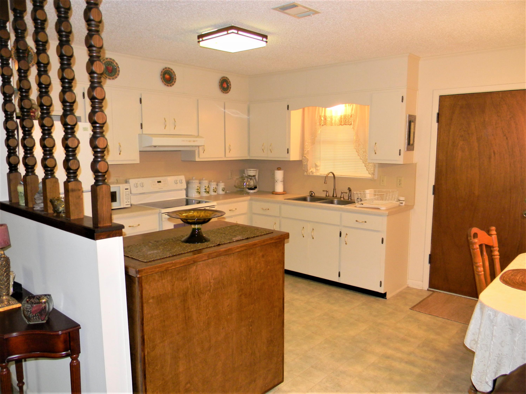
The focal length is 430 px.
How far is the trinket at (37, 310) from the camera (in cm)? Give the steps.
Opposite edges: (21, 308), (52, 308)
Actual size ~ 14.9 cm
Size in pixels = 52 - 21 = 31 px
Depth = focal length * actual size / size in pixels = 430 * 14.9 / 31 = 206.7 cm
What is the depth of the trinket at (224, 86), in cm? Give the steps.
Opposite edges: (224, 76), (224, 93)
Actual size ~ 21.8 cm
Size in pixels = 93 - 76 = 17 px
Depth = focal length * actual size / size in pixels = 430 * 21.8 / 17 = 551.4 cm
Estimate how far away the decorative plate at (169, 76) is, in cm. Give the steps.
Opposite edges: (168, 67), (168, 86)
Actual size ~ 21.2 cm
Size in pixels = 86 - 67 = 19 px
Depth = focal length * actual size / size in pixels = 430 * 21.2 / 19 = 479.8 cm
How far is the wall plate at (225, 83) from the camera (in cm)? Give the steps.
Opposite edges: (224, 76), (224, 93)
Actual size ~ 21.7 cm
Size in pixels = 93 - 76 = 17 px
Depth = focal length * actual size / size in pixels = 430 * 21.7 / 17 = 548.9 cm
